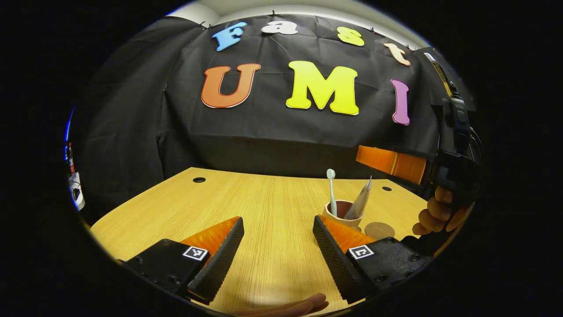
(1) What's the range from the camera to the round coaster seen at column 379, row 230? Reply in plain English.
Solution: The round coaster seen at column 379, row 230 is at a depth of 23.3 centimeters.
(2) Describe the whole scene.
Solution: A wide fisheye view shows a light wooden table with a cup holding a few upright items, and two gripper fingers reaching in from below. Behind the table, a dark backdrop carries colourful letters spelling "Fast UMI". Another gripper-like device is held by a hand on the right.
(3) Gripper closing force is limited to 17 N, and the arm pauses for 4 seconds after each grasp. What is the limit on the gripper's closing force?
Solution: The gripper's closing force is limited to 17 N.
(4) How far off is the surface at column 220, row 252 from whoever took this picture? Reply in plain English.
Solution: The camera is separated from the surface at column 220, row 252 by 7.5 centimeters.
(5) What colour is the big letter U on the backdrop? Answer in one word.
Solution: Orange
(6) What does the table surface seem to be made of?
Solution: It seems to be made of light wood or a wood-effect board.
